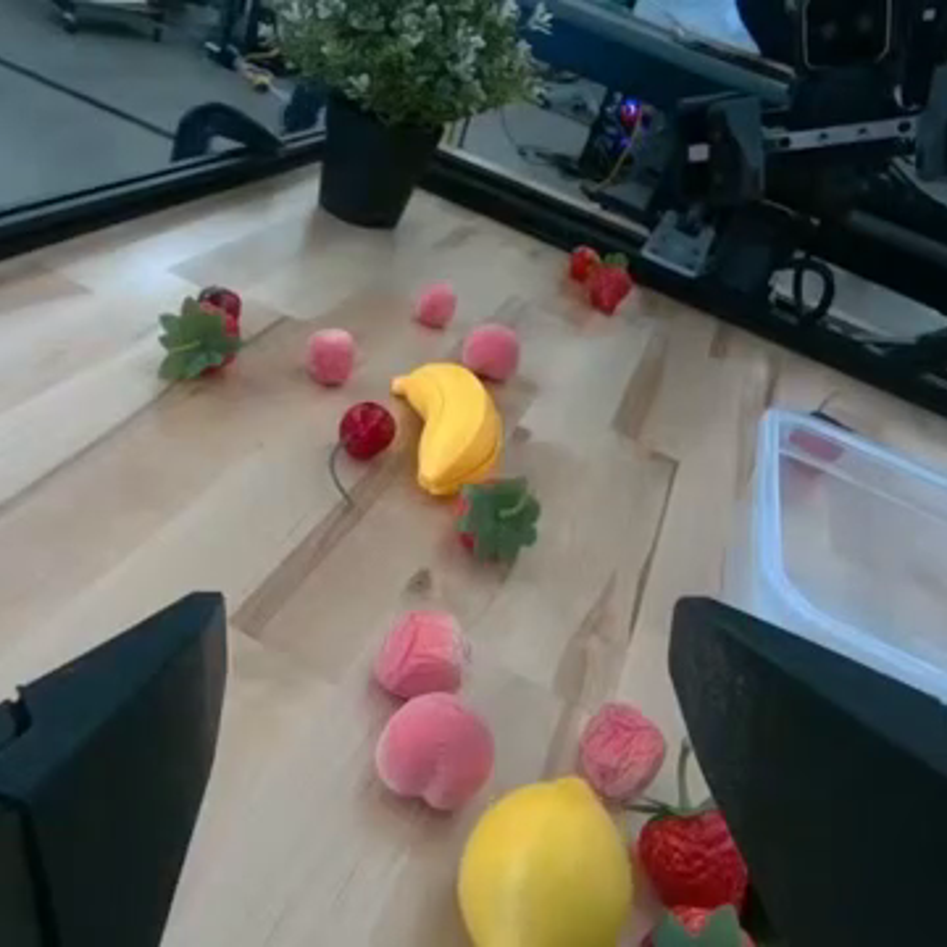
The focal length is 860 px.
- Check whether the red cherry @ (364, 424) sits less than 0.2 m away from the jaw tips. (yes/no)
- No
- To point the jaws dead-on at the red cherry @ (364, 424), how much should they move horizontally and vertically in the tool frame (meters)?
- 0.016 m to the left / 0.039 m down
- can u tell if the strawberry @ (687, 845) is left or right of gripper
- Right
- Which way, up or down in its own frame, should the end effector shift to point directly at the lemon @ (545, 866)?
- Down
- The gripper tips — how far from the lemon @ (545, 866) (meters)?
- Approx. 0.113 m
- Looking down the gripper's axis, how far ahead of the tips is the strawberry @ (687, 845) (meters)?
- Approx. 0.091 m
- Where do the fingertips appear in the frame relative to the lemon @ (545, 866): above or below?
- Above
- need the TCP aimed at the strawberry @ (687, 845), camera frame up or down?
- Down
